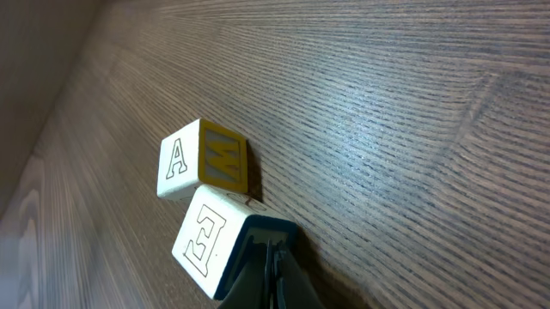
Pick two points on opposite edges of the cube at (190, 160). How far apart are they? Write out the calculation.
True size ≈ 4.1 cm
Endpoints: (159, 160), (246, 160)
Size in the image = 246 − 159 = 87 px
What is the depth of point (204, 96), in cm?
18.3
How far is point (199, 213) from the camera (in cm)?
10.3
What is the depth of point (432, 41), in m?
0.097
